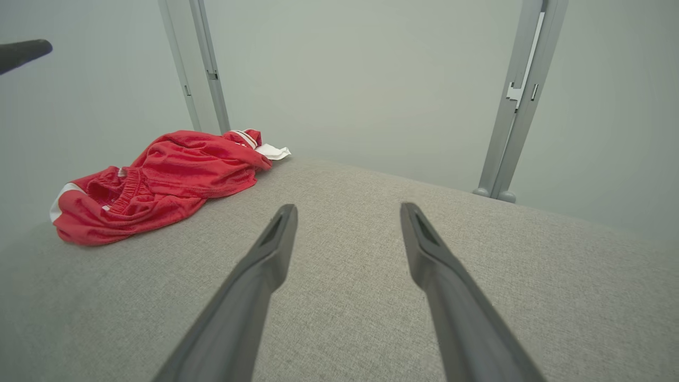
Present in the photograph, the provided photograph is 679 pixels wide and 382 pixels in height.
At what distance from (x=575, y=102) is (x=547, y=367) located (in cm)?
52.6

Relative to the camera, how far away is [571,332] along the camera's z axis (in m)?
0.198

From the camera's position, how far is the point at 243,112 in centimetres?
88.1

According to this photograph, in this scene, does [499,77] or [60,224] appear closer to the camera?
[60,224]

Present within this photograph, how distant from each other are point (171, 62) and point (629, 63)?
1.053m

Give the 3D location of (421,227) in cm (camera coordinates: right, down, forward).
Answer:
(2.9, 1.4, 9.4)

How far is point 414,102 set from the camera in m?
0.623

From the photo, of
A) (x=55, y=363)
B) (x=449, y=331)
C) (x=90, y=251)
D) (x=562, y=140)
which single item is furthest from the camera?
(x=562, y=140)

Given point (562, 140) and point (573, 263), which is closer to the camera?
point (573, 263)

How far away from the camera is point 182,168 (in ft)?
1.187

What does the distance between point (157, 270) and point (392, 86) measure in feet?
1.909

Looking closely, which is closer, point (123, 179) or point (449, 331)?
point (449, 331)

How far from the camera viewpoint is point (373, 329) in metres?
0.203

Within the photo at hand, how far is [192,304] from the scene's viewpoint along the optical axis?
0.762 feet

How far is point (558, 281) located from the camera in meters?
0.241

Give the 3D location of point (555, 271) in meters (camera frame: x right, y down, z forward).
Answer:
(0.210, 0.081, 0.251)

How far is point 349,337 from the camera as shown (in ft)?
0.656

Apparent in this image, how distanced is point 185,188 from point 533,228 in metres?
0.445

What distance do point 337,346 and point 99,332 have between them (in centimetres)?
20.8

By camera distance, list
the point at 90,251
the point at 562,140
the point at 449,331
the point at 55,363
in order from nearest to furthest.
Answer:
1. the point at 449,331
2. the point at 55,363
3. the point at 90,251
4. the point at 562,140

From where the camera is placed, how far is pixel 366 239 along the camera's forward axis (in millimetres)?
299

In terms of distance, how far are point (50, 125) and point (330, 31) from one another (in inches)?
26.23

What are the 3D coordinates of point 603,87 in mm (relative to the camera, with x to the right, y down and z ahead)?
(479, -185, 459)
